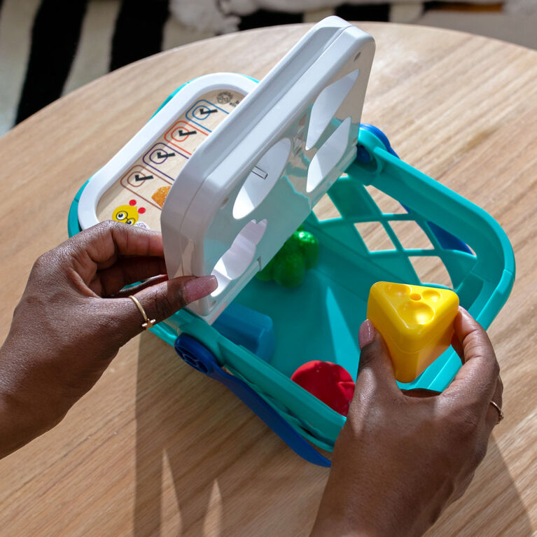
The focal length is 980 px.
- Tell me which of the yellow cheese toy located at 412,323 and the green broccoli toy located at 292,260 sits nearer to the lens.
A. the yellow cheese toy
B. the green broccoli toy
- A. the yellow cheese toy
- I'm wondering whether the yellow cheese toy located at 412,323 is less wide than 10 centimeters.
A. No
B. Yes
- B. Yes
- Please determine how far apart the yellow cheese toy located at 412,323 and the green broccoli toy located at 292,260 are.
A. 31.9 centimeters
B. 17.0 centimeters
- B. 17.0 centimeters
